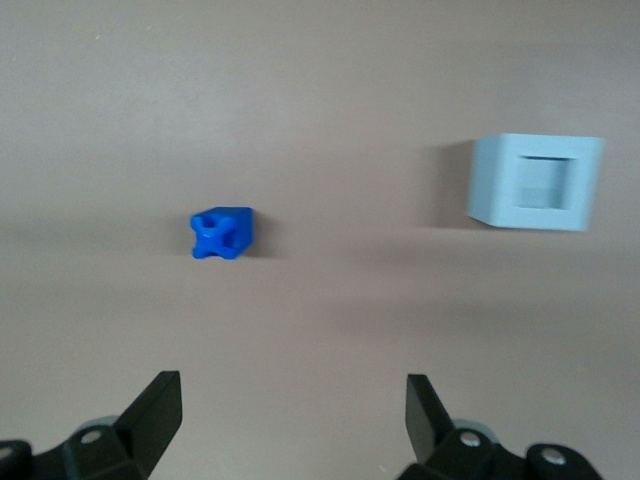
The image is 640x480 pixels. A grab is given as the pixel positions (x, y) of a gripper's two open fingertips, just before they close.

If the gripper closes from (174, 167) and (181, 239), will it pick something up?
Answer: No

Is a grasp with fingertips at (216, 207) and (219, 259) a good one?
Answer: Yes

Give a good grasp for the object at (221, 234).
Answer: [[214, 197], [222, 267]]

